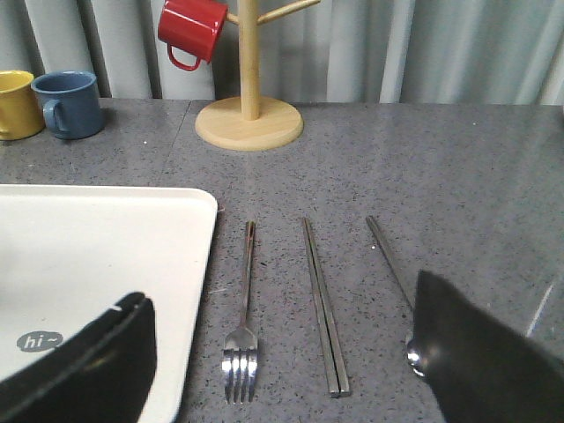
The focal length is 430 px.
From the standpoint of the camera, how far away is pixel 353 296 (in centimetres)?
36.0

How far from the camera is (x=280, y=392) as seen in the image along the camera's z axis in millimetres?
293

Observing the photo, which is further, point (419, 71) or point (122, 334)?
point (419, 71)

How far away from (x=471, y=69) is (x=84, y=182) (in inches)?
22.60

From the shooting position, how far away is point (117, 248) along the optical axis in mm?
398

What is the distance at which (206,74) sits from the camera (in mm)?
678

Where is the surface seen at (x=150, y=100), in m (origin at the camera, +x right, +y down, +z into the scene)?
(-0.198, -0.156, 0.671)

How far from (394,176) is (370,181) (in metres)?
0.031

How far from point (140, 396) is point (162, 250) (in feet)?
0.993

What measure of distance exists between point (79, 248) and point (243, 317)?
0.172 metres

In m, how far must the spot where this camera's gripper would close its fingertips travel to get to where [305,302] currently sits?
0.244

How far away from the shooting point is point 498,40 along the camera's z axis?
2.152 ft

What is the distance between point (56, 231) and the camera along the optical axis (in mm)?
416

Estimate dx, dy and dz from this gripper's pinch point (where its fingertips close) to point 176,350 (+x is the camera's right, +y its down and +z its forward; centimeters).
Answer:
(-7.7, 7.5, 19.8)

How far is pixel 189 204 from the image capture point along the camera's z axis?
45.2 centimetres

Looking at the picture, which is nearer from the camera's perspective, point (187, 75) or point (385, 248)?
point (385, 248)

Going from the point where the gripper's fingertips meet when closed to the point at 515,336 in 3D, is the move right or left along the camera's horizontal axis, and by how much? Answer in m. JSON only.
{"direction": "right", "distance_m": 0.043}

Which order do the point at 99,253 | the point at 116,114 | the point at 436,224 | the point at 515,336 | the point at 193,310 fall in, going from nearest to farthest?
1. the point at 515,336
2. the point at 193,310
3. the point at 99,253
4. the point at 436,224
5. the point at 116,114

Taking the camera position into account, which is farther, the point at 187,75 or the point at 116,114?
the point at 187,75

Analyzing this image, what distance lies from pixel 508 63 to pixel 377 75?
20.0cm

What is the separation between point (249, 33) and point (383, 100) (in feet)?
0.846

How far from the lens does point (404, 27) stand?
61.8cm

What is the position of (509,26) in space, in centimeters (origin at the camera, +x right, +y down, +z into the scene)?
(33.8, -25.6, 64.2)

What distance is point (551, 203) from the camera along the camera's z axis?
0.473 metres

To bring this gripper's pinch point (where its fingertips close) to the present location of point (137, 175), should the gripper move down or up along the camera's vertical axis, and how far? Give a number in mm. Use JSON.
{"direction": "up", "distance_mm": 61}

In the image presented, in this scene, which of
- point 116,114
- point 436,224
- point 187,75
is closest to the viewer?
point 436,224

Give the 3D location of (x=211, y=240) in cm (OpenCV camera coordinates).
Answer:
(-6.2, 3.5, 39.5)
